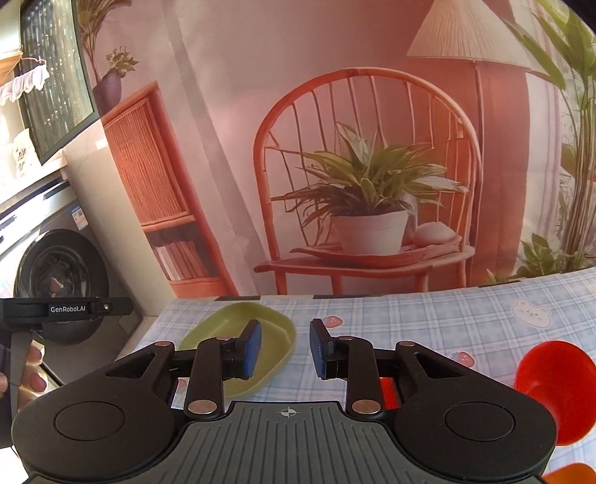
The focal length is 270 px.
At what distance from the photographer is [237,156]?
0.48 m

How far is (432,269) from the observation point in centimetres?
52.1

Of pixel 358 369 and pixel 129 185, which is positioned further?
pixel 129 185

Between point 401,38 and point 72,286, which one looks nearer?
point 401,38

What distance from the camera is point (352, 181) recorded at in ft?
1.51

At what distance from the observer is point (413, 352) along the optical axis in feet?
0.27

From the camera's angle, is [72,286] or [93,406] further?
[72,286]

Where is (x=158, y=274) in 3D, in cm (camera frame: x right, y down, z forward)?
(-59.0, 6.8, 121.7)

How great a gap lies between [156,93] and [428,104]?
49.0 cm

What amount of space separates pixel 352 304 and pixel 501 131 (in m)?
0.40

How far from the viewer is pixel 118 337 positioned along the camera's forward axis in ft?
4.02

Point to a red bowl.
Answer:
[551,390]

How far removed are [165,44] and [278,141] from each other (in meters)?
0.30

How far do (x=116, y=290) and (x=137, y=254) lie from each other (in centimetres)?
26.7

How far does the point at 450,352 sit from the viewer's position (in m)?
0.28

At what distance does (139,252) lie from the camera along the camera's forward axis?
3.857 feet

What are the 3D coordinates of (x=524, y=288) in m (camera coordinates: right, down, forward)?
(0.372, 0.044, 0.314)

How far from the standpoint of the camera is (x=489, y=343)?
0.873 ft
